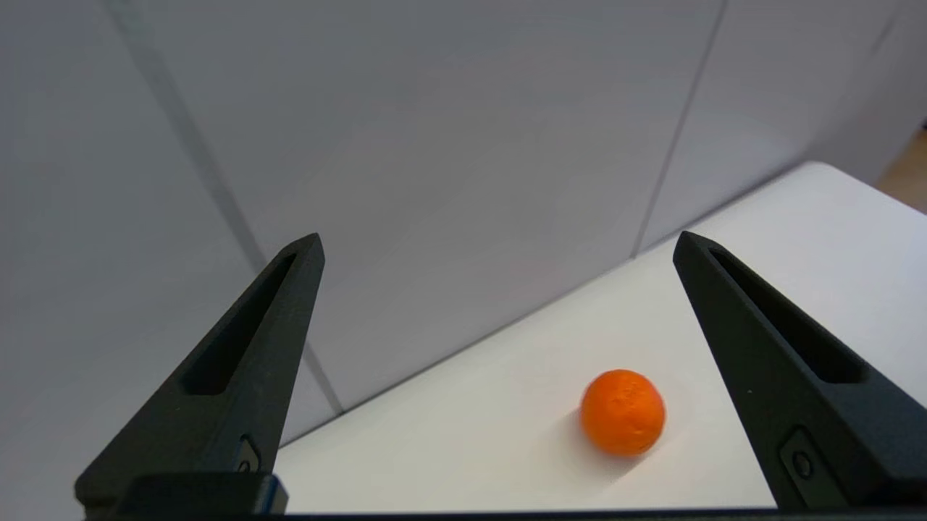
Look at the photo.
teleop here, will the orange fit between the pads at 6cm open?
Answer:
No
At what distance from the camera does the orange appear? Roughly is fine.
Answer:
About 41cm
